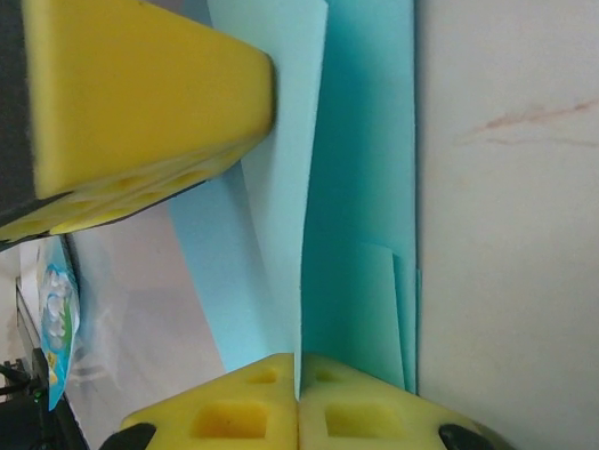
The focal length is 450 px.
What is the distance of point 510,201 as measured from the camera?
0.213 ft

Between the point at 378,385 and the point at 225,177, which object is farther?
the point at 225,177

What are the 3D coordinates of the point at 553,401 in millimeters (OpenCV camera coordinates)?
(35, 24, 62)

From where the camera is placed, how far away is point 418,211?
78 millimetres

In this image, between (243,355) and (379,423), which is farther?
(243,355)

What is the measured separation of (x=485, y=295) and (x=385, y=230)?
0.068 ft

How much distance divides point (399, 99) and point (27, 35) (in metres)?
0.06

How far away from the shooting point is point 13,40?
0.06 metres

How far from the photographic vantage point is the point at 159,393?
186 millimetres

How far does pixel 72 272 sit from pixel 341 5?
0.865 ft

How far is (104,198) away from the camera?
0.261ft

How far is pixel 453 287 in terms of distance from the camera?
0.07 meters

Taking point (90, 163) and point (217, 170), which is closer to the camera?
point (90, 163)

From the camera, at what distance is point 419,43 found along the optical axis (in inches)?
2.95

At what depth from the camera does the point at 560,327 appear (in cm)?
6.1

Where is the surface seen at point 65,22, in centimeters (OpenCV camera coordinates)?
(-3.3, -2.8, 6.1)

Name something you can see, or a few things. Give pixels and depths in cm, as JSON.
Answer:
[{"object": "paper", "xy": [363, 170], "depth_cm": 8.5}]

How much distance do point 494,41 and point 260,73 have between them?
0.04m
